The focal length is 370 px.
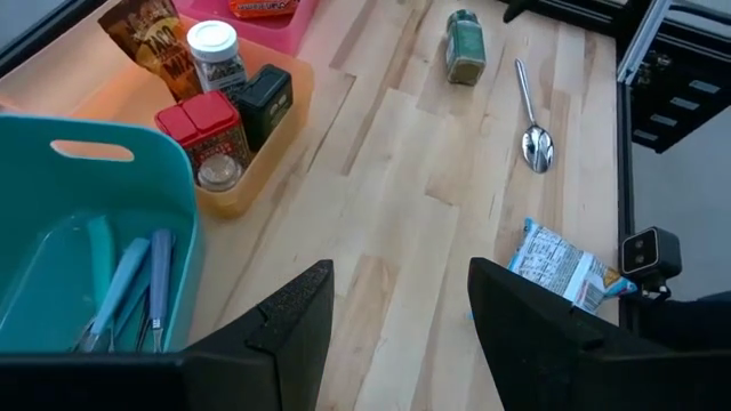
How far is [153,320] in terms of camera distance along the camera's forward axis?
316 millimetres

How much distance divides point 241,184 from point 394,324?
0.632 ft

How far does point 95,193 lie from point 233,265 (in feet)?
0.461

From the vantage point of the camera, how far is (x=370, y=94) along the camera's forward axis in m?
0.486

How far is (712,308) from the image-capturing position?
37.1 cm

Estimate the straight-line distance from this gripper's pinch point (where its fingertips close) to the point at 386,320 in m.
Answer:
0.258

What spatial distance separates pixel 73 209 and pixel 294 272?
0.216 m

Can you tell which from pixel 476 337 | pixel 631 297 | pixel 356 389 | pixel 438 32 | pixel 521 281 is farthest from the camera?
pixel 438 32

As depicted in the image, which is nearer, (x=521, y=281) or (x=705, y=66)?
(x=521, y=281)

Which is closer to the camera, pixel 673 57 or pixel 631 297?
pixel 631 297

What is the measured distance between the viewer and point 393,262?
0.380 meters

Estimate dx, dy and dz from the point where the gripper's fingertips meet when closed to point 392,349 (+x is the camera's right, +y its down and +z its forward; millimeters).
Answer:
(12, 111, 230)

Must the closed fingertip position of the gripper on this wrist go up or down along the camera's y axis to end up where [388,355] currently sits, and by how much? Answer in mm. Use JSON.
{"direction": "down", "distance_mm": 115}

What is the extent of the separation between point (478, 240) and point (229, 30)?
331 mm

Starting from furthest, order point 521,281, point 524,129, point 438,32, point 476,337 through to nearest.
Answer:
1. point 438,32
2. point 524,129
3. point 476,337
4. point 521,281

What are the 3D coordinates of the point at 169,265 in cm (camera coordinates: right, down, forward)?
(-18.3, 5.2, 33.7)

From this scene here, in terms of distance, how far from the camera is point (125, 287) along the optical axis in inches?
12.42

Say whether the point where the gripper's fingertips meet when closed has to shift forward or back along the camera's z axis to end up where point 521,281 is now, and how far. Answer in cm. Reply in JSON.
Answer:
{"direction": "back", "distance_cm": 2.1}

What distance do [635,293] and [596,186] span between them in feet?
0.463

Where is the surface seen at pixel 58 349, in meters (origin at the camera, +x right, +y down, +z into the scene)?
(-0.258, 0.118, 0.305)

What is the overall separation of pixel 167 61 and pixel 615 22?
67.7 cm

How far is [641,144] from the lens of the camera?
29.68 inches

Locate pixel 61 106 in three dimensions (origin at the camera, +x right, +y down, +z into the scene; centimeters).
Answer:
(-33.2, -11.0, 39.5)

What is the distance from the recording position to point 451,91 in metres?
0.508

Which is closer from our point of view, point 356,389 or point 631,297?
point 356,389

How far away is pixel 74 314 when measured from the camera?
0.318m

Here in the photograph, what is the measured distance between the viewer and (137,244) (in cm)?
33.3
